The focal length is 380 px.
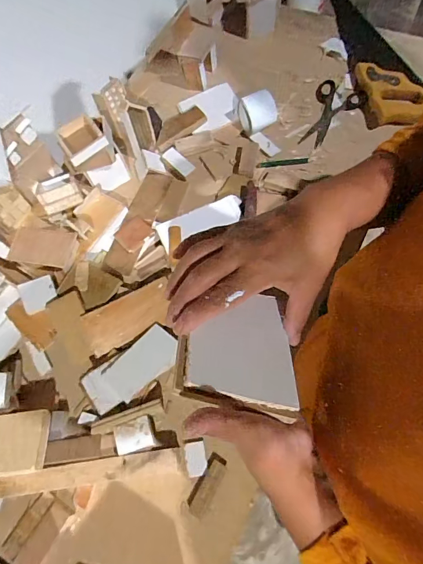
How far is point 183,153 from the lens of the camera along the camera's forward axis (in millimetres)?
649

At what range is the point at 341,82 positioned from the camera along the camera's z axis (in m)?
0.687

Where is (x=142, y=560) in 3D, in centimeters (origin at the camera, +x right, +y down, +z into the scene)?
(-8.0, 32.4, 44.1)

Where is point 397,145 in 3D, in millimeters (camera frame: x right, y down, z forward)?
(182, -134, 371)

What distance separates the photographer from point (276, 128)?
65.4cm

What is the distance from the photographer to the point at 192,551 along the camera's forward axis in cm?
43.4

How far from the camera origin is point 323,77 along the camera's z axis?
2.295 ft

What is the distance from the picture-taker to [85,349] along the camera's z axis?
53.5 cm

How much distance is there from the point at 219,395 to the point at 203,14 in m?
0.865

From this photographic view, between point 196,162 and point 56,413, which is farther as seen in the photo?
point 196,162

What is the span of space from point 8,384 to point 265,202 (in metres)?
0.453

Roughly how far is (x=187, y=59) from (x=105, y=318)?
488mm

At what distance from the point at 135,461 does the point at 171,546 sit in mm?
107

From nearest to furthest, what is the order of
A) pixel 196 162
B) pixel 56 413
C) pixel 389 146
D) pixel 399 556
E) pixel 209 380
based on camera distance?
pixel 399 556 < pixel 389 146 < pixel 209 380 < pixel 56 413 < pixel 196 162

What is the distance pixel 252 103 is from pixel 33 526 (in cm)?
67.8

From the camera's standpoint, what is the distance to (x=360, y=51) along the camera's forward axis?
709mm

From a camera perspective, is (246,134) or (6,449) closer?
(6,449)

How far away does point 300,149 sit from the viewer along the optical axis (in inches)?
24.94

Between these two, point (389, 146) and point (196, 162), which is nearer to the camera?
point (389, 146)

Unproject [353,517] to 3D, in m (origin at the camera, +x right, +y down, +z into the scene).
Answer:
(0.098, 0.164, 0.263)

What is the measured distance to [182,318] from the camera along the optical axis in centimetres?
29.3

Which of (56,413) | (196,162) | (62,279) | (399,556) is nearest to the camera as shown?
(399,556)

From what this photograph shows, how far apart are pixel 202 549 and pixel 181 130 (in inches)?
24.33
